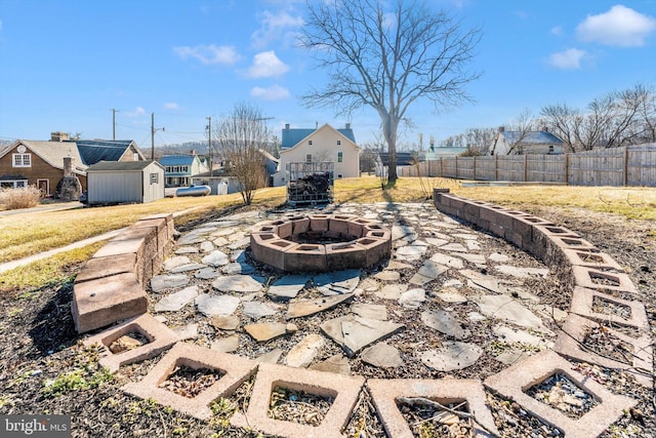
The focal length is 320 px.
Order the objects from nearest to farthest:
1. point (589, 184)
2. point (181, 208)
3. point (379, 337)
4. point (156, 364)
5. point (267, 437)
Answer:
point (267, 437) < point (156, 364) < point (379, 337) < point (181, 208) < point (589, 184)

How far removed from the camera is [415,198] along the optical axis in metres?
8.59

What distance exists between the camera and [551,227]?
372cm

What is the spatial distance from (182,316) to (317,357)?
3.55ft

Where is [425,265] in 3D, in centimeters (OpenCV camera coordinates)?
(100, 47, 329)

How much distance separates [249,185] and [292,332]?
252 inches

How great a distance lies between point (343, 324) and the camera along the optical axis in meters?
2.14

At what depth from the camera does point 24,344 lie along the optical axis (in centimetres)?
179

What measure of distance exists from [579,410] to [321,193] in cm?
660

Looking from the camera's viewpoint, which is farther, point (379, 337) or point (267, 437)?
point (379, 337)

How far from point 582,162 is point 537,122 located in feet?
84.7

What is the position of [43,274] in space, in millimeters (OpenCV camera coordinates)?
(-2741, 533, 3113)

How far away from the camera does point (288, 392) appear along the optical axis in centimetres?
144

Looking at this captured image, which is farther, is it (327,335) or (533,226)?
(533,226)

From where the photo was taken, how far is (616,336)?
1760mm

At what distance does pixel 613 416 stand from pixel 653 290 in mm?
1740

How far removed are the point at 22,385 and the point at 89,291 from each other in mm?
697

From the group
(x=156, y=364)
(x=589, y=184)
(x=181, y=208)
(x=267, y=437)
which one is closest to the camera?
(x=267, y=437)

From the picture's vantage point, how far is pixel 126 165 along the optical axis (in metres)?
20.4

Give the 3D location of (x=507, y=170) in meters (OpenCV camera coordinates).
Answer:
(10.99, -2.94, 19.73)

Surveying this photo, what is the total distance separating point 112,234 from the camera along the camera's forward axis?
216 inches

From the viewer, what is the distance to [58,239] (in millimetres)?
5086
